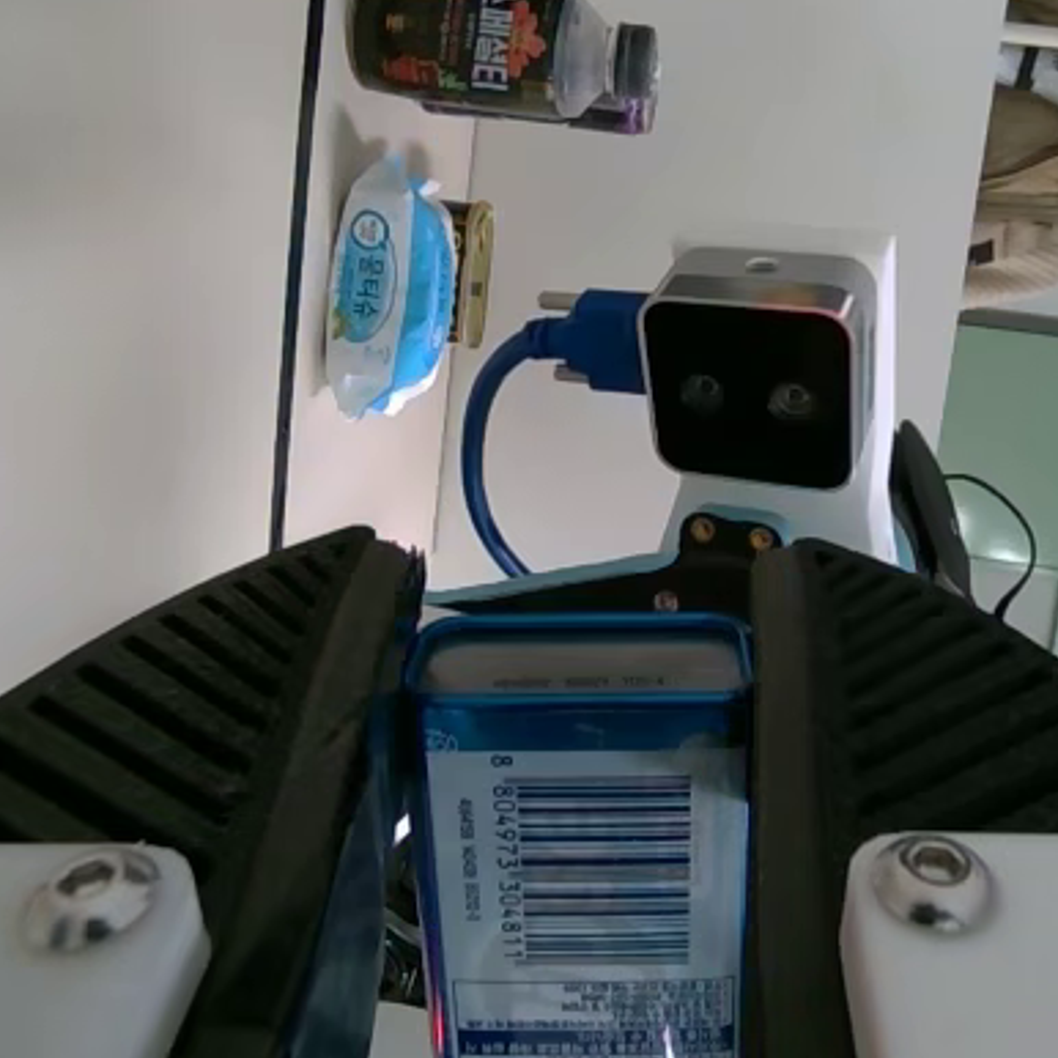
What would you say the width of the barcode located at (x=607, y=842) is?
1.7 centimeters.
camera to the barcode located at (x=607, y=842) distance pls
10.8 centimeters.
